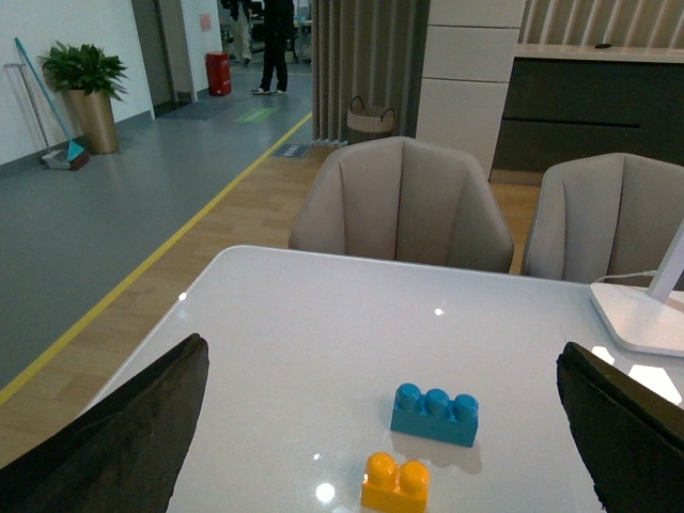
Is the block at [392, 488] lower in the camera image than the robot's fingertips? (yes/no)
Yes
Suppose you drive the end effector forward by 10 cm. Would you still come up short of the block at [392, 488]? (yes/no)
Yes
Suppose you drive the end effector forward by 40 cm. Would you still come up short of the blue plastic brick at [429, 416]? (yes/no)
No
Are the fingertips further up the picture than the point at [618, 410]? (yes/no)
Yes
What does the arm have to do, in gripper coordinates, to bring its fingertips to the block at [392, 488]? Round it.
Right: 0.04 m / down: 0.31 m / forward: 0.16 m
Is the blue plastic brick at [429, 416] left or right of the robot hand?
Right
